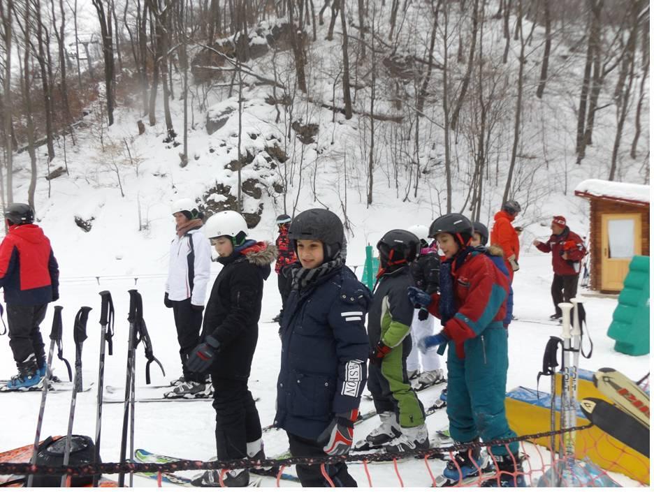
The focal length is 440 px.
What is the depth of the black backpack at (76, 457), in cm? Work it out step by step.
Edges: (35, 461), (94, 461)
Actual size ≈ 30.2 cm
Size in pixels = 94 - 35 = 59 px
Distance from the camera = focal length · actual size / size in pixels = 440 · 30.2 / 59 = 225.2 cm
